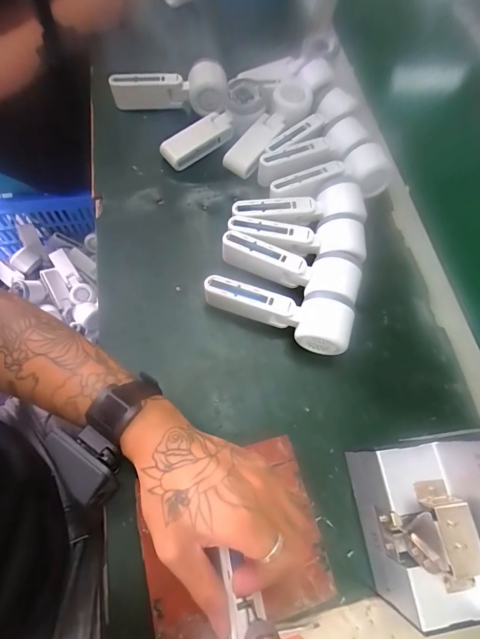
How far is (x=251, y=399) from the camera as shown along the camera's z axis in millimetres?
367

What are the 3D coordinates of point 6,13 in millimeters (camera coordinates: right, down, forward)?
(-239, -312, 345)

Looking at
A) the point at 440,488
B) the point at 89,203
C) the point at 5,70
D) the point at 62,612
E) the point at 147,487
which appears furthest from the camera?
the point at 89,203

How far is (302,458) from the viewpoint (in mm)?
352

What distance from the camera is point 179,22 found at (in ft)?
1.829

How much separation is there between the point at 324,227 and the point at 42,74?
1.591ft

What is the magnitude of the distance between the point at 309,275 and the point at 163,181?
0.768 ft

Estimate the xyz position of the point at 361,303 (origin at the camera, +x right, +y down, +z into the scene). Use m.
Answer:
(0.149, -0.019, 0.415)

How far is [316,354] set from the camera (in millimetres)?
388

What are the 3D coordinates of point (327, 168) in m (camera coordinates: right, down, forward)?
(0.112, -0.192, 0.431)

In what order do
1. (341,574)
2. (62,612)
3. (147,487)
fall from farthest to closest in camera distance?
1. (62,612)
2. (341,574)
3. (147,487)

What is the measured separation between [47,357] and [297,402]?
0.811 feet

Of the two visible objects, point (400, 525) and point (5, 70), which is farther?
point (5, 70)

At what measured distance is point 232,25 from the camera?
28.44 inches

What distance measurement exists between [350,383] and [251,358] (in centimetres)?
11.5

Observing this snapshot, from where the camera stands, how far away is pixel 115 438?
0.864ft

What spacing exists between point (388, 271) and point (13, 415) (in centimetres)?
53.1

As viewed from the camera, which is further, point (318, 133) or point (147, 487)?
point (318, 133)

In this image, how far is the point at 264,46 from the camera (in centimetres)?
86.3

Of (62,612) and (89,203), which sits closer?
(62,612)

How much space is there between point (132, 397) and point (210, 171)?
1.090 ft

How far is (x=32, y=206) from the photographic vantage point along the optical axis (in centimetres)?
78.5

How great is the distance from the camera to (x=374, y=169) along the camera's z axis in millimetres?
430
